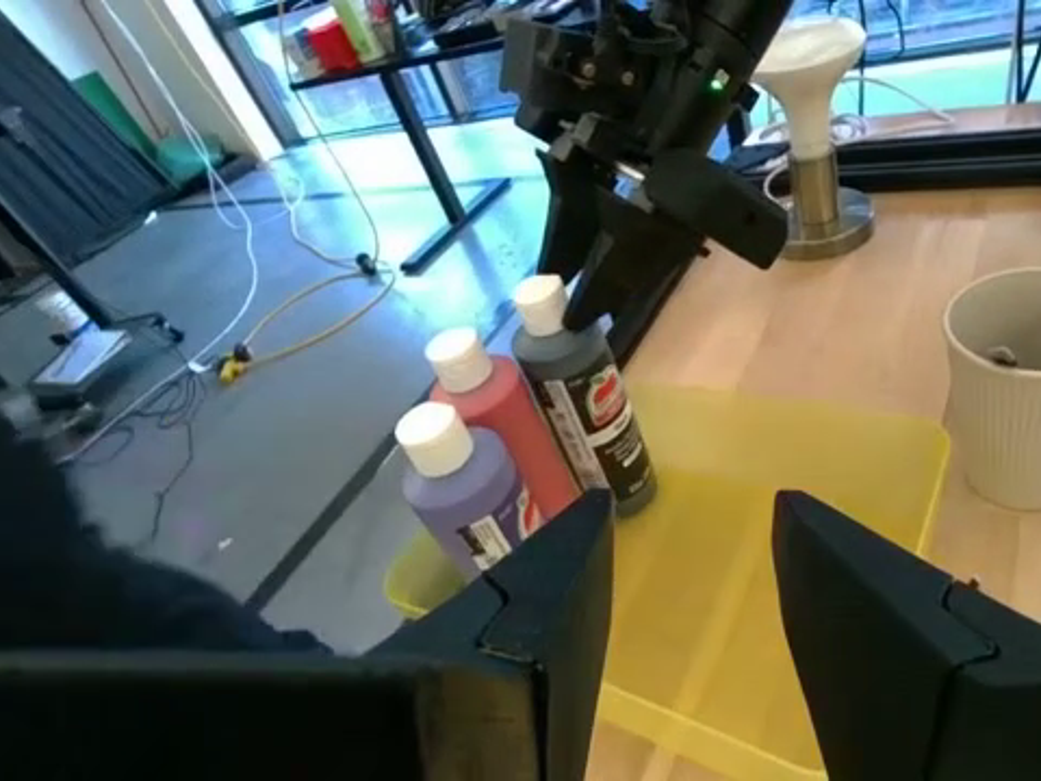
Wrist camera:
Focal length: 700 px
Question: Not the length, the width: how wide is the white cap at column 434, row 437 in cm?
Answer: 2.6

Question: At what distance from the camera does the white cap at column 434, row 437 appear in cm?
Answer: 29.3

